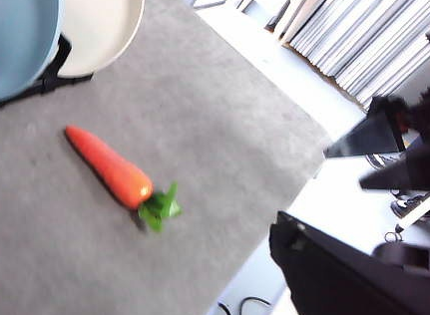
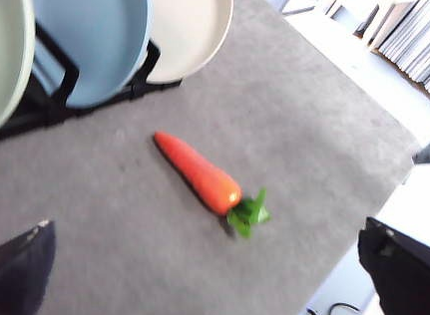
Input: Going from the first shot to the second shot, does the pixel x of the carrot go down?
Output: no
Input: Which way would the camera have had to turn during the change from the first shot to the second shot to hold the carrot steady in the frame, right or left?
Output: right
